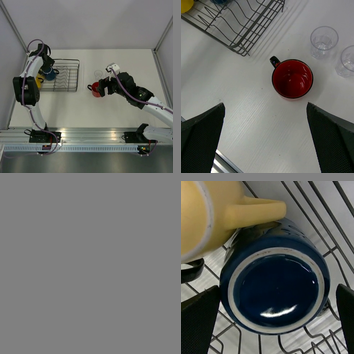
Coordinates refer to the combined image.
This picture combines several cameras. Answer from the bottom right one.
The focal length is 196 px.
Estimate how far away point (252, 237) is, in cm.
13.9
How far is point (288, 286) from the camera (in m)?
0.140
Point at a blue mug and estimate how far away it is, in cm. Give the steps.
Location: (275, 286)
Edges: (221, 294), (325, 260)
Size in pixels = √((325 − 221)² + (294 − 260)²) = 109 px
Actual size ≈ 7.9 cm
Distance = focal length × actual size / size in pixels = 196 × 7.9 / 109 = 14.2 cm
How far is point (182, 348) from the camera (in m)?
0.092
